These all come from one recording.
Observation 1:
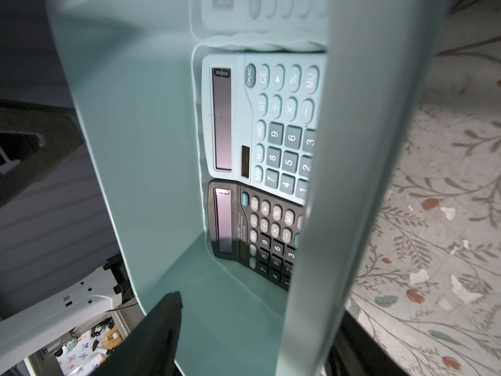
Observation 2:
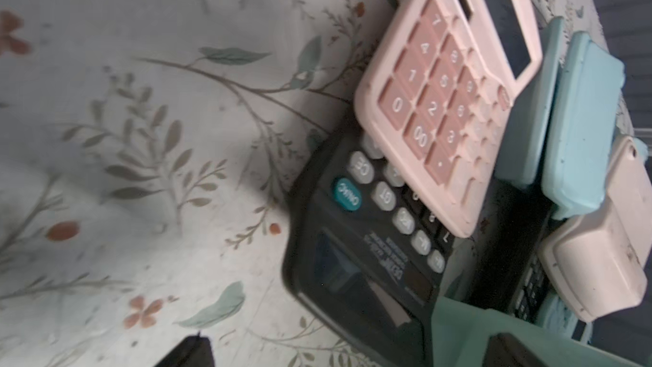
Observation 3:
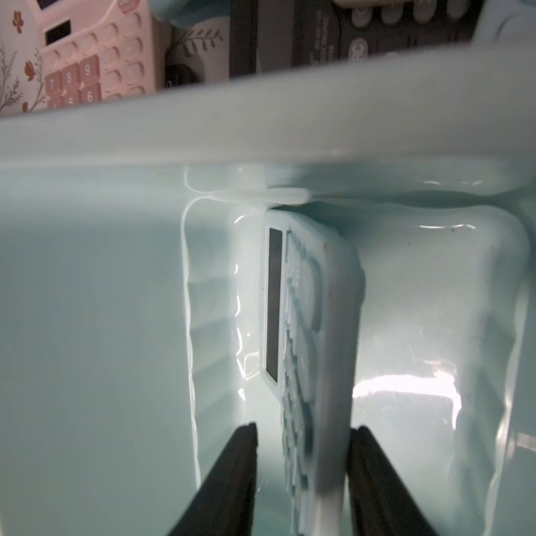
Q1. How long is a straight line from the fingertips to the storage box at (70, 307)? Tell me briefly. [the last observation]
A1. About 11.8 cm.

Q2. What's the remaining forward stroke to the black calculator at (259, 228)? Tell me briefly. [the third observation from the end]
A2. Approx. 12.9 cm.

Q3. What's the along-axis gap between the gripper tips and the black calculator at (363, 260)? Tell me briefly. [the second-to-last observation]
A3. I'd say 5.3 cm.

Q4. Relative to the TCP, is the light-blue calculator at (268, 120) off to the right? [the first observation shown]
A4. Yes

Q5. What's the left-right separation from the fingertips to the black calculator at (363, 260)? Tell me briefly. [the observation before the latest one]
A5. Approximately 0.9 cm to the right.

